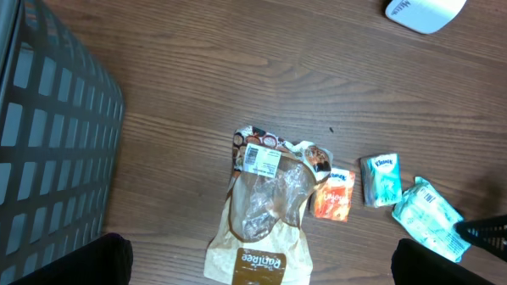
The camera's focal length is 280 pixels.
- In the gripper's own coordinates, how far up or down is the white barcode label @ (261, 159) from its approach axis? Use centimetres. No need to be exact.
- down: 10 centimeters
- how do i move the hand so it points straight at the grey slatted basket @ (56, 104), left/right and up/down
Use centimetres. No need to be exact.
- left: 16 centimeters, then up: 1 centimeter
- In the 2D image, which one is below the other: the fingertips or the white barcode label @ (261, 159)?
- the fingertips
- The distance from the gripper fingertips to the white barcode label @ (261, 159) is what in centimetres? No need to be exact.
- about 28 centimeters
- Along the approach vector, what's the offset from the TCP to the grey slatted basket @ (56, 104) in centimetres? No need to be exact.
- about 13 centimeters
